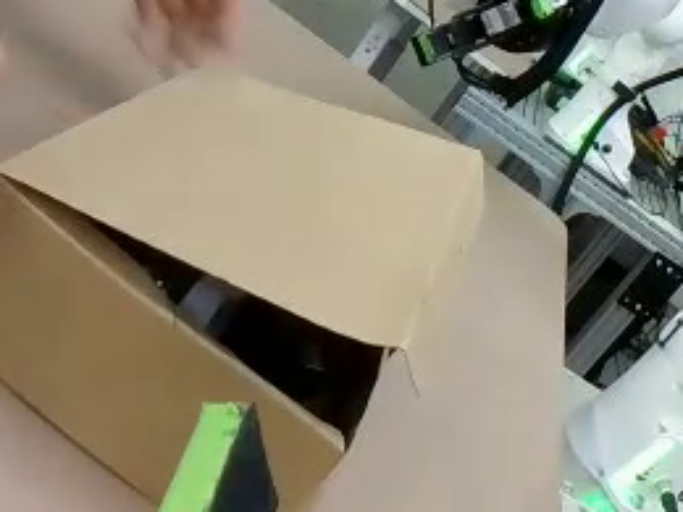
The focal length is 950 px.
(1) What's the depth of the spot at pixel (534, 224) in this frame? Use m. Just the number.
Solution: 0.968
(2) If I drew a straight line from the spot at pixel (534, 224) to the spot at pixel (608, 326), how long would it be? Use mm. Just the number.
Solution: 1140
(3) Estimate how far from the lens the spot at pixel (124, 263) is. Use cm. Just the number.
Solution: 38.2
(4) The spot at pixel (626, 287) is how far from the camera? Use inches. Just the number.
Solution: 77.4
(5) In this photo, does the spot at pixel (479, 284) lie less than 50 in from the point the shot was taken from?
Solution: Yes
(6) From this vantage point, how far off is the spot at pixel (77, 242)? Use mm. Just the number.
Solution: 370
